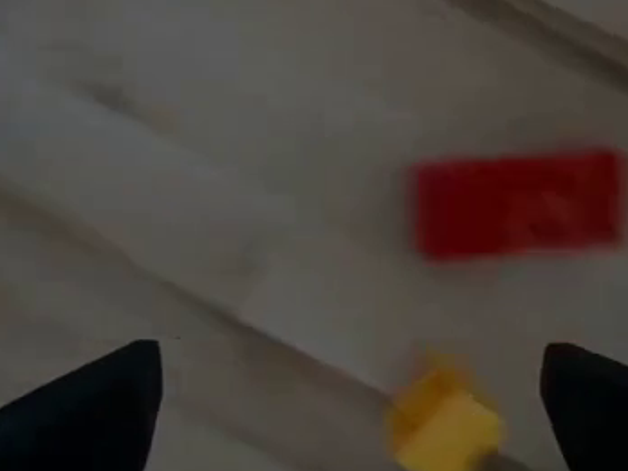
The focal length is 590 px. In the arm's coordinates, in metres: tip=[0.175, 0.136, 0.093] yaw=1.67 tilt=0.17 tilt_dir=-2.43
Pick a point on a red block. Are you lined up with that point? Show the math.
Red block: pixel (518, 204)
Spot straight below the gripper: (361, 251)
Error right in the image ≈ 0.049 m
Error up in the image ≈ 0.019 m
Image right, in the arm's axes = (cos(yaw), sin(yaw)) = (cos(1.67), sin(1.67)) = (-0.099, 0.995)
Image up, in the arm's axes = (-sin(yaw), cos(yaw)) = (-0.995, -0.099)
Move = error right × image right + error up × image up = 0.049 × (-0.099, 0.995) + 0.019 × (-0.995, -0.099) = (-0.024, 0.047) m
Target = tip + move = (0.175, 0.136) + (-0.024, 0.047) = (0.151, 0.183) m
Distance to move = √((-0.024)² + 0.047²) = 0.053 m
Lined up (within 0.02 m)? 0.053 ≥ 0.02, so no
